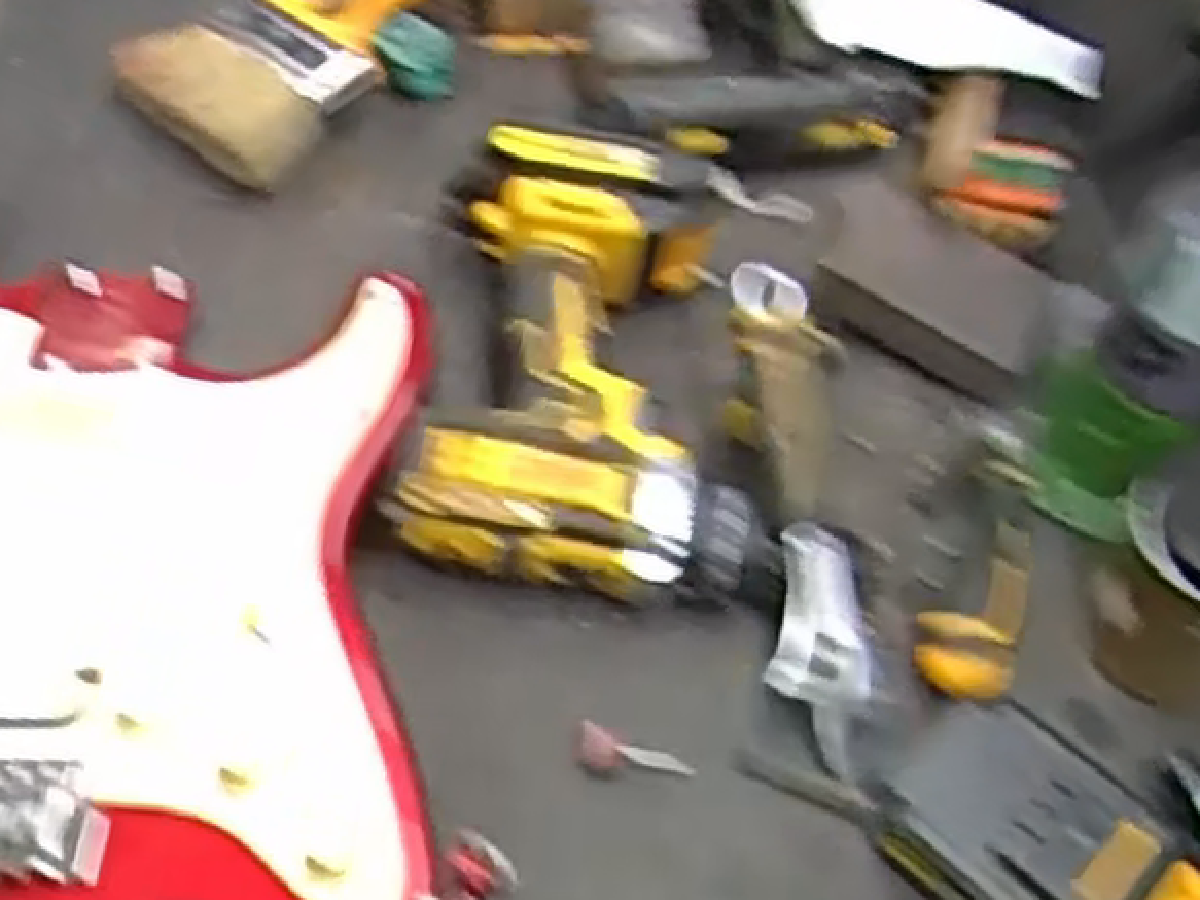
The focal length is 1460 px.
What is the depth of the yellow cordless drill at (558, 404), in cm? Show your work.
Opposite edges: (570, 132), (570, 588)
True size ≈ 19.5 cm
Size in the image = 588 - 132 = 456 px
Distance from the camera = focal length * true size / size in the image = 1460 * 19.5 / 456 = 62.4 cm
